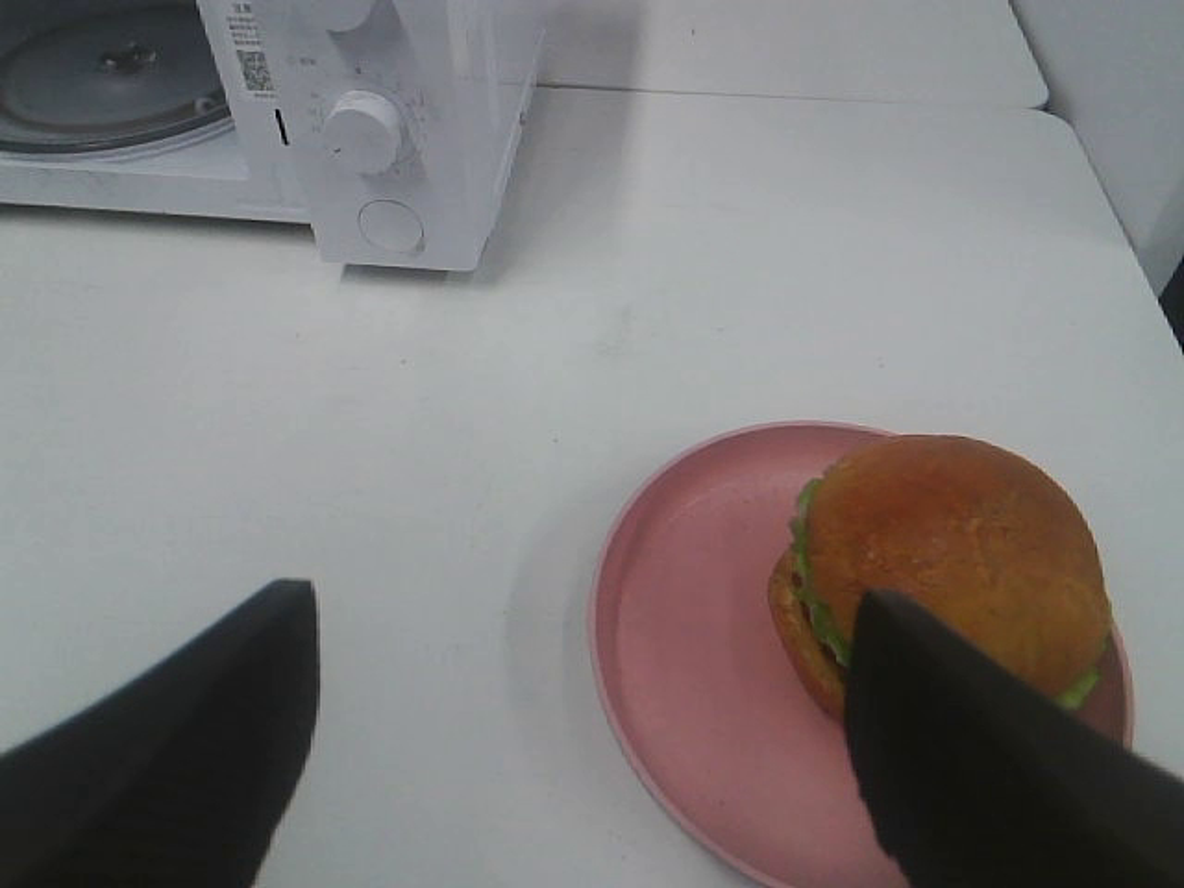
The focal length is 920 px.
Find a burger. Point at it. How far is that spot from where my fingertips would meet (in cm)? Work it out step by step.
Where the fingertips would meet: pixel (593, 651), depth ≈ 12.0 cm
Burger: pixel (953, 557), depth ≈ 29.3 cm
Forward = object depth − fingertip depth = 29.3 − 12.0 = 17.3 cm
Right of the fingertips ≈ 11.4 cm
Down from the fingertips ≈ 1.5 cm
Straight-line distance = √(forward² + right² + down²) = √(17.3² + 11.4² + 1.5²) = 20.8 cm
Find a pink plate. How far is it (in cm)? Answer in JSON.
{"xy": [685, 685], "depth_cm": 36.3}
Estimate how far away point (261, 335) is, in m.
0.515
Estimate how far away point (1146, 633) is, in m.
0.388
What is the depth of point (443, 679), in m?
0.373
